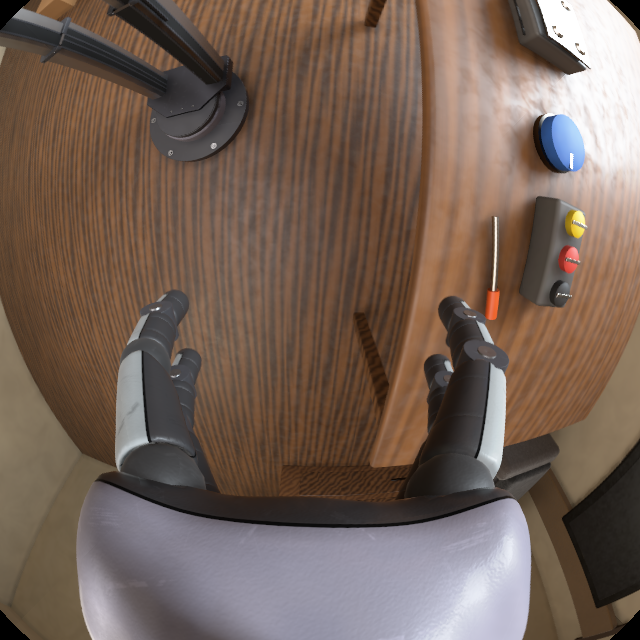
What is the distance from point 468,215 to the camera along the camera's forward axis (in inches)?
12.56

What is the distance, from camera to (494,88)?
0.718ft

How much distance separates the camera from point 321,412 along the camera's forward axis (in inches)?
61.19

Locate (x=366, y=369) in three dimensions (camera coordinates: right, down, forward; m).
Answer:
(0.162, 0.172, 0.884)

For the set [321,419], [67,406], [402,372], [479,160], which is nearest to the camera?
[479,160]

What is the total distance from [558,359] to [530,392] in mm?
111

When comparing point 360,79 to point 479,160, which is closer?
point 479,160

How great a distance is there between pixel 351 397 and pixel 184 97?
1.735 metres

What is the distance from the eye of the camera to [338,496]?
5.218ft

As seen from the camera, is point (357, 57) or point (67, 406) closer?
point (357, 57)

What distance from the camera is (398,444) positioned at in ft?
1.773

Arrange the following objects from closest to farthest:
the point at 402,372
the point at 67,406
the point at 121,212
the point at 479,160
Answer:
the point at 479,160
the point at 402,372
the point at 121,212
the point at 67,406

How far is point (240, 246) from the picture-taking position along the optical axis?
1101 mm

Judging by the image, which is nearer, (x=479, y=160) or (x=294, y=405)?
(x=479, y=160)

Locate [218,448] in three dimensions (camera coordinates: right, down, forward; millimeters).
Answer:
(-797, 1009, 1767)

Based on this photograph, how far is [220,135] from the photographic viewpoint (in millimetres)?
833

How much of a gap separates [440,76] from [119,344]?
1.921 metres

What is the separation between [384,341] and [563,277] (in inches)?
41.25

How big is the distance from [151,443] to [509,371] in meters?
0.611

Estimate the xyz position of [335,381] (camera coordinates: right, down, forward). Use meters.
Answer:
(0.087, 0.347, 1.440)

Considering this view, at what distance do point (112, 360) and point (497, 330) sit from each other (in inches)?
81.11

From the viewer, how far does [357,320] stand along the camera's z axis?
45.86 inches

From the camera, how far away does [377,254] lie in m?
1.121
